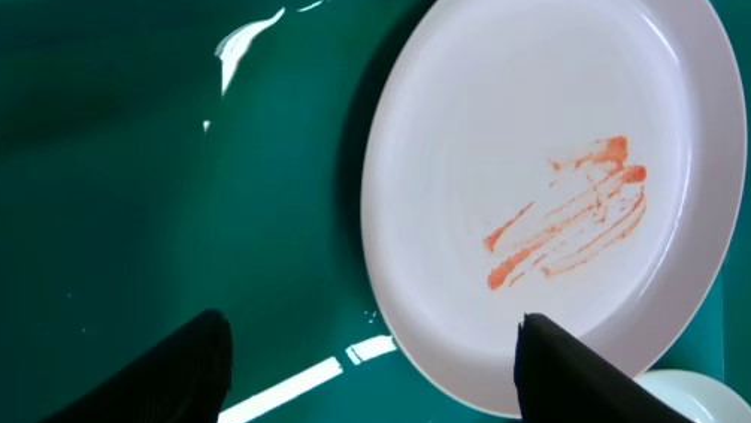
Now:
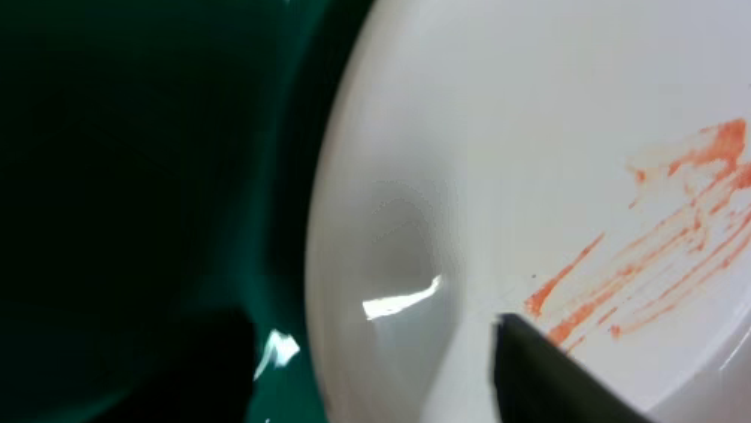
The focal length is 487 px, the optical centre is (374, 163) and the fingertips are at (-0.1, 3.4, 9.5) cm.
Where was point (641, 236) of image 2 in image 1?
[559, 207]
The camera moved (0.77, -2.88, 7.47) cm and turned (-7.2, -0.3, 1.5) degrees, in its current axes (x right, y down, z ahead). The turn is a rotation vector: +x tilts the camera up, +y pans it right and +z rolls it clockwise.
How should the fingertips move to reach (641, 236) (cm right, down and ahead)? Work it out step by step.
In image 1: (559, 207)
Lens distortion: small
Without the rotation = (559, 207) rotated by (7.2, 0.3, -1.5) degrees = (562, 141)
Shift in y = 141 - 236 = -95 px
Pixels from centre = 141 - 163 = -22 px
Depth = (focal length * move down - pixels from centre * move ahead) / shift = (487 * (-2.88) - (-22) * 7.47) / (-95) = (-1402.56 - (-164.34)) / (-95) = -1238.22 / (-95) = 13.0 cm
Right of the camera = (x - centre x) * depth / focal length = (641 - 374) * 13.0 / 487 = 7.1 cm
Down from the camera = (y - centre y) * depth / focal length = (236 - 163) * 13.0 / 487 = 1.9 cm
Offset = (right, down, depth) - fingertips = (7.1, 1.9, 13.0) - (-0.1, 3.4, 9.5) = (7.2, -1.5, 3.5) cm
Between the fingers? no
